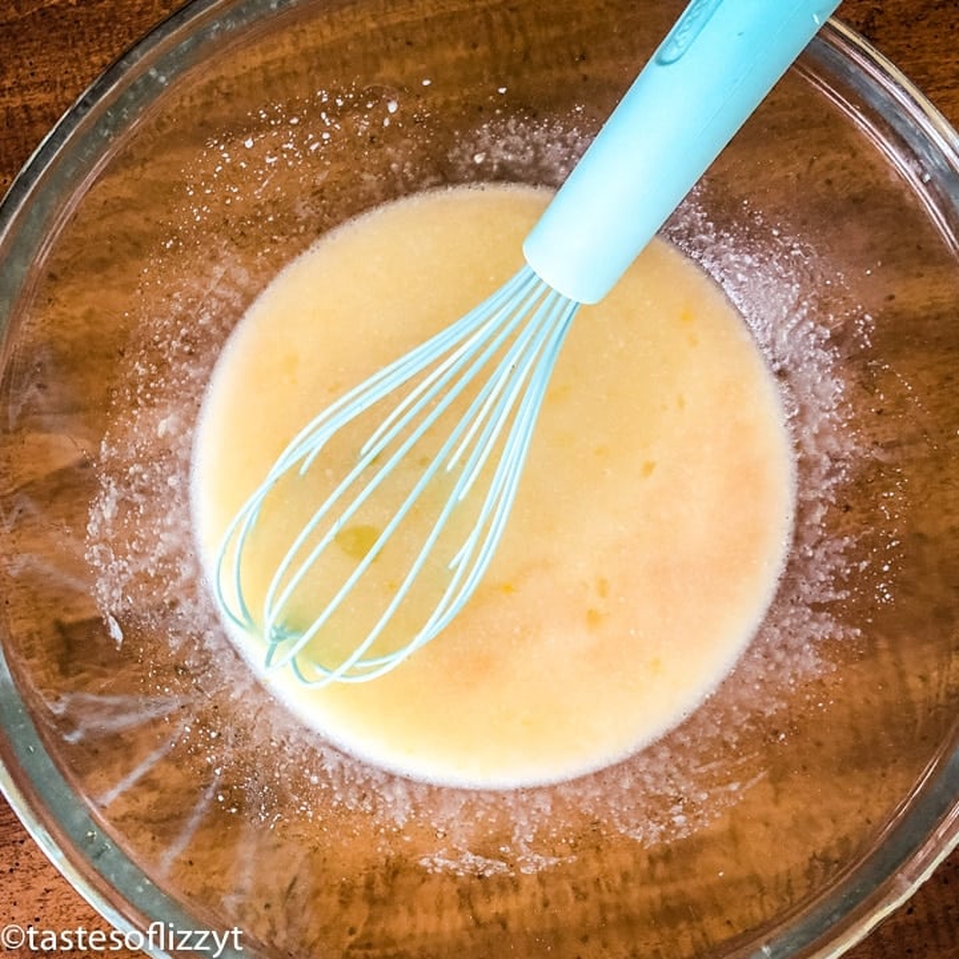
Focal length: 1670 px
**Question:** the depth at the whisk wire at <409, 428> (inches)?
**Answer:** about 18 in

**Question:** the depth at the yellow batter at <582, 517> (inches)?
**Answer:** about 18 in

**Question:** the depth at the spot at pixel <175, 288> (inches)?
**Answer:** about 18 in

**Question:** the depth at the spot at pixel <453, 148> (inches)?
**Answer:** about 18 in

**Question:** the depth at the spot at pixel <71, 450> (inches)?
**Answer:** about 18 in

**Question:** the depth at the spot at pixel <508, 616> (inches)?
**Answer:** about 18 in

